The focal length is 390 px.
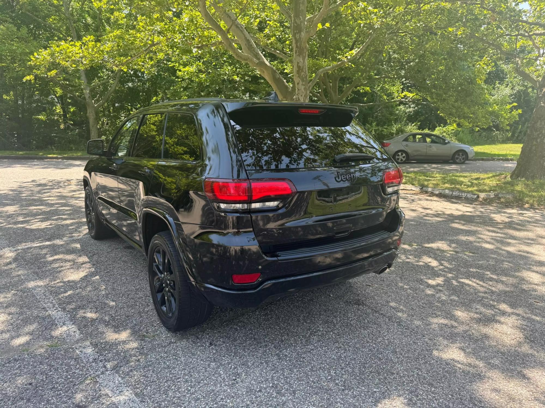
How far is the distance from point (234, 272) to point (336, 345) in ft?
3.40

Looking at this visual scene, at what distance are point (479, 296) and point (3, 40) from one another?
80.6 feet

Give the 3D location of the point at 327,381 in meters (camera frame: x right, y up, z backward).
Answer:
(0.36, -1.16, -2.52)

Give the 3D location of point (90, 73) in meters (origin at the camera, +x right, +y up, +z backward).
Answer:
(-11.39, 8.18, -24.22)

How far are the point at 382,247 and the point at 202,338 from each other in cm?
163

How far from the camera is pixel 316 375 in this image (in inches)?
101

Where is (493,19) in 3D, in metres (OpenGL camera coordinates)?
(6.74, 5.63, -11.77)

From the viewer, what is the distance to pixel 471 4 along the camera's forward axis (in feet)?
38.3

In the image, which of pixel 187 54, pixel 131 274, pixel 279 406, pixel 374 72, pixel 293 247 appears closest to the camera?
pixel 279 406

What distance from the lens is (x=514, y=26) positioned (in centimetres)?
1327

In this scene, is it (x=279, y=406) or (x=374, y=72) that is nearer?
(x=279, y=406)

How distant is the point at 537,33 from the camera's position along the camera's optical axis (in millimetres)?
11844

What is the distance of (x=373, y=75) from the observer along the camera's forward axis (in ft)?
57.7

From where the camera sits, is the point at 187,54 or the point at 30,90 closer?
the point at 187,54

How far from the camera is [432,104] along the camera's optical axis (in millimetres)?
17734

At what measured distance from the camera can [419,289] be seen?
3967 millimetres

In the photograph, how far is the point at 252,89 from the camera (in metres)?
19.3

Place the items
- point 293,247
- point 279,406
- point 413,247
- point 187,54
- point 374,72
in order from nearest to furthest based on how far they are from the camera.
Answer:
point 279,406 → point 293,247 → point 413,247 → point 187,54 → point 374,72

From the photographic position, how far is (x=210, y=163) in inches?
106

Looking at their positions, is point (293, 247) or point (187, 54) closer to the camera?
point (293, 247)

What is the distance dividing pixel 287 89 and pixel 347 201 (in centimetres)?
804

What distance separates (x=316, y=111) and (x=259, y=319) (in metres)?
1.82

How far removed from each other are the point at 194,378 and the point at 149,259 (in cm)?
119
